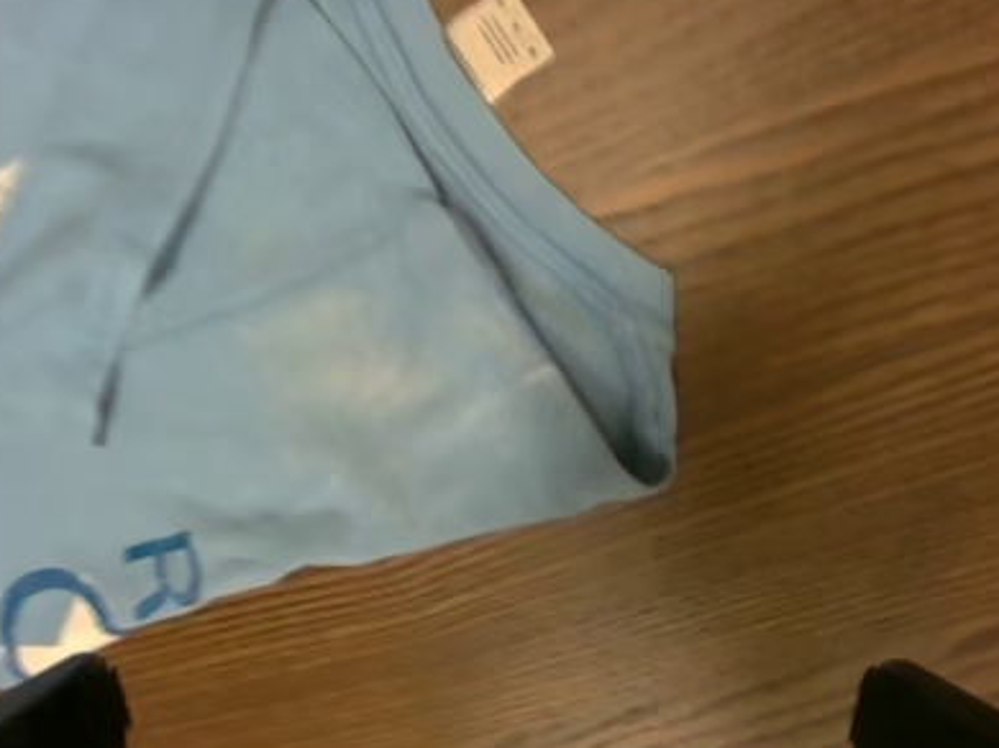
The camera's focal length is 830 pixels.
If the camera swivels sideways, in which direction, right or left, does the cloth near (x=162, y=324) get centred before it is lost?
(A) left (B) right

(A)

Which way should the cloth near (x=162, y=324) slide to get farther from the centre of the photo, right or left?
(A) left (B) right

(A)

